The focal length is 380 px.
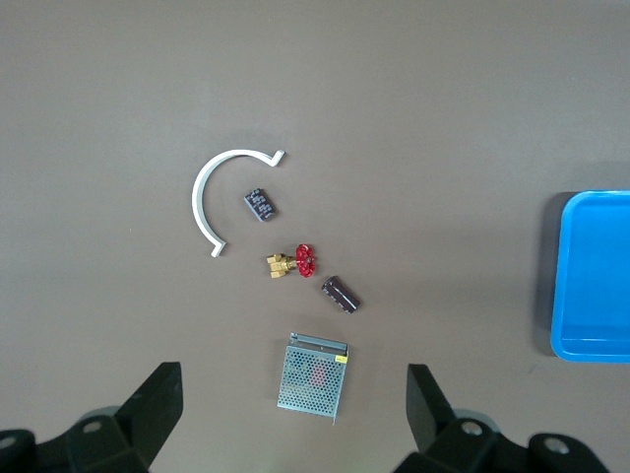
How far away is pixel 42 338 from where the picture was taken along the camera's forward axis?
678mm

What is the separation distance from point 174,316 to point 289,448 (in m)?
0.311

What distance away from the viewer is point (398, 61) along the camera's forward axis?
1.867 ft

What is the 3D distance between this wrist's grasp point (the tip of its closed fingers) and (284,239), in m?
0.464

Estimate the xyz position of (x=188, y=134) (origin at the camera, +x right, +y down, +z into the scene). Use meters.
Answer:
(-0.207, -0.169, 0.607)

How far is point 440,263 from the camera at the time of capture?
610 mm

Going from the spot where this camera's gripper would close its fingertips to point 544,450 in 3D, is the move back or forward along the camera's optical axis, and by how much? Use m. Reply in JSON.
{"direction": "back", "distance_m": 0.070}

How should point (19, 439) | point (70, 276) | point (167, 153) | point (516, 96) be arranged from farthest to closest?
point (70, 276)
point (167, 153)
point (516, 96)
point (19, 439)

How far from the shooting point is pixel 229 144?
1.984ft

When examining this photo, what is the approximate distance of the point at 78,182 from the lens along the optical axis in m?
0.631

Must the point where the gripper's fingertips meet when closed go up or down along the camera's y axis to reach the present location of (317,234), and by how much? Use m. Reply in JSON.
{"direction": "up", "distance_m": 0.073}

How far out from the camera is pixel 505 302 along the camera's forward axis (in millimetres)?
612

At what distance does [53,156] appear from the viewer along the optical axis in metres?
0.627

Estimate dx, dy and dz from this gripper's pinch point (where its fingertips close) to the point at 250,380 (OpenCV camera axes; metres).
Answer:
(-0.108, 0.182, 0.499)

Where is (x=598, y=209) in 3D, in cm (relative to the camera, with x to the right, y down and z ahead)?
(42.8, -4.8, 57.8)

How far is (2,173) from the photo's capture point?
0.638m

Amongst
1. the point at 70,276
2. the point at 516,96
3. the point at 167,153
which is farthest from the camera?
the point at 70,276

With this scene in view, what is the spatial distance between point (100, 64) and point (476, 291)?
700mm

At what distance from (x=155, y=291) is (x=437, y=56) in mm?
588

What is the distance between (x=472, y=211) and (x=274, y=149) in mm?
326

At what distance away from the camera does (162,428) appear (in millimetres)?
132

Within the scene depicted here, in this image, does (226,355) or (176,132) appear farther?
(226,355)

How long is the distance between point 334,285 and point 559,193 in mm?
375

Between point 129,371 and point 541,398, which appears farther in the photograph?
point 129,371

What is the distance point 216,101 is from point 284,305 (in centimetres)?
34.7

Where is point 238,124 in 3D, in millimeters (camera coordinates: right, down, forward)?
(-125, -182, 599)

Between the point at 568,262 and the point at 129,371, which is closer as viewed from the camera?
the point at 568,262
